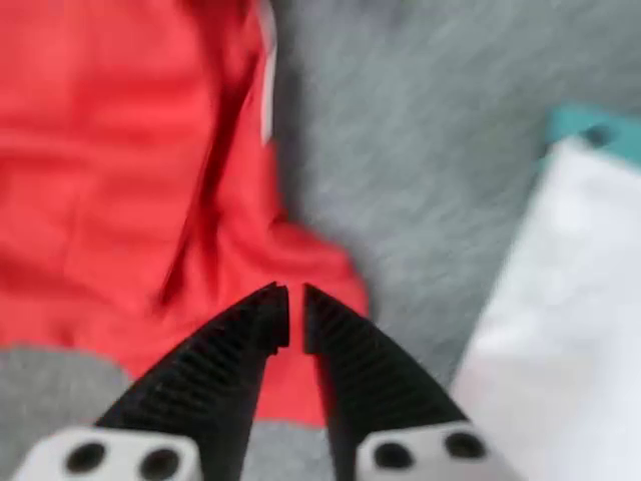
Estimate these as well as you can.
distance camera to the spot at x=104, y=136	6.9 in
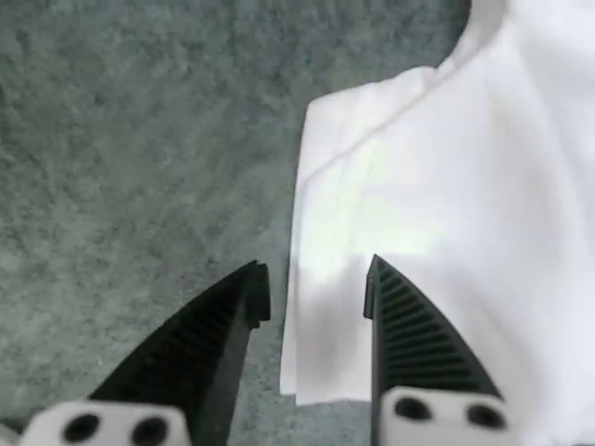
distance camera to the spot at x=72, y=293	5.8 in
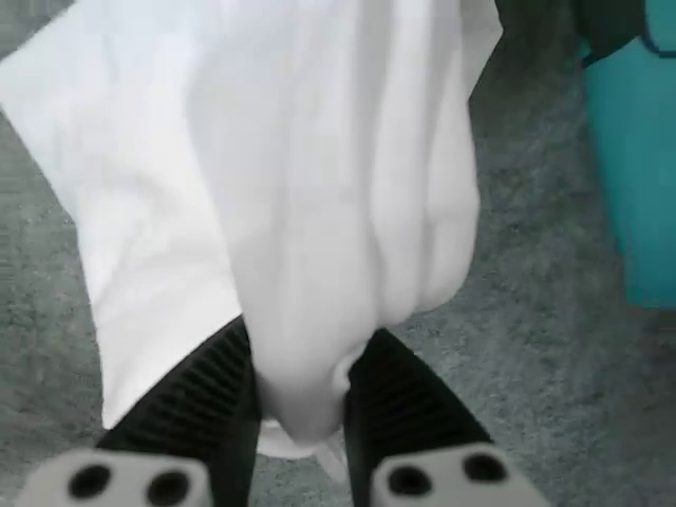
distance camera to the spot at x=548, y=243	7.6 in
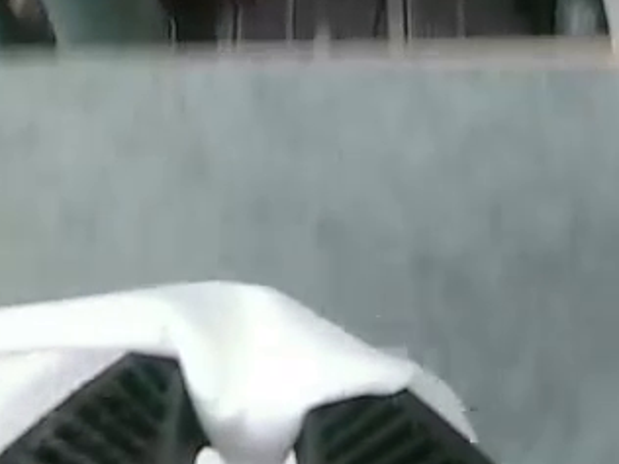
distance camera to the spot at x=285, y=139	12.7 in
